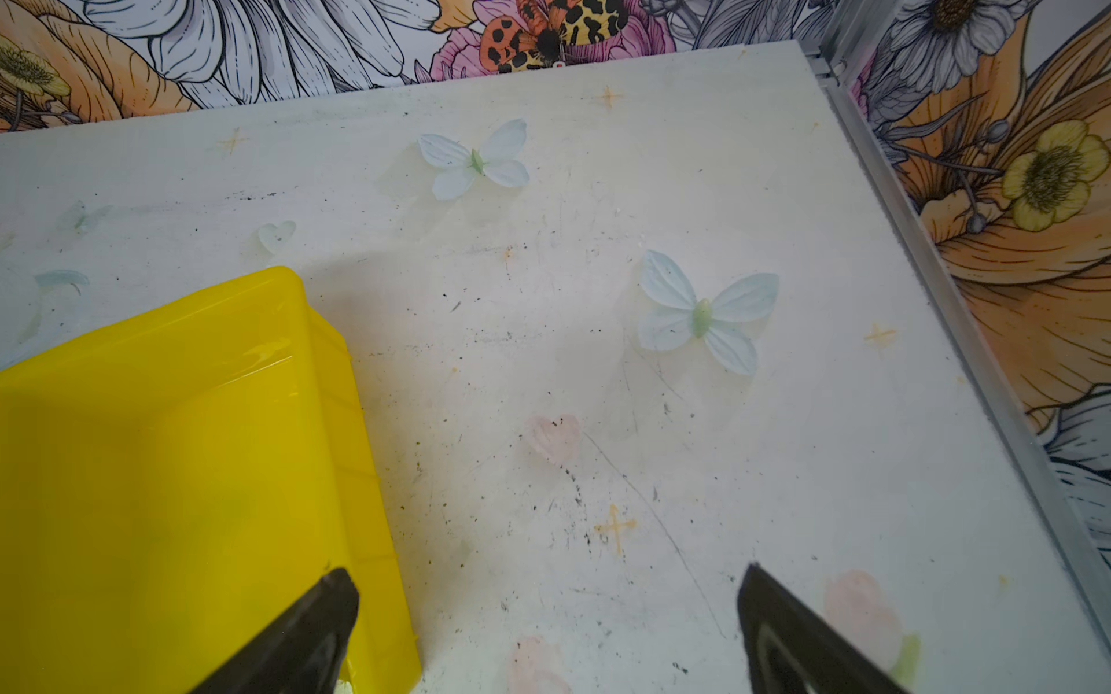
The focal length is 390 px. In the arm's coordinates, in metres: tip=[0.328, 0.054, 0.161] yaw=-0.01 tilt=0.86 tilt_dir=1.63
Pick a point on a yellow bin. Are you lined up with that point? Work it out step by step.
Yellow bin: at (191, 493)
Spot straight below the gripper: (559, 555)
Offset right in the image ≈ -0.249 m
Offset up in the image ≈ 0.036 m
Image right, in the arm's axes = (cos(yaw), sin(yaw)) = (cos(-0.01), sin(-0.01)) = (1.000, -0.010)
Image up, in the arm's axes = (-sin(yaw), cos(yaw)) = (0.010, 1.000)
Move = offset right * image right + offset up * image up = -0.249 * (1.000, -0.010) + 0.036 * (0.010, 1.000) = (-0.249, 0.038) m
Goal = tip + move = (0.328, 0.054) + (-0.249, 0.038) = (0.079, 0.092) m
Length of the move = sqrt((-0.249)^2 + 0.038^2) = 0.252 m
Lined up (within 0.02 m)? 0.252 >= 0.02, so no
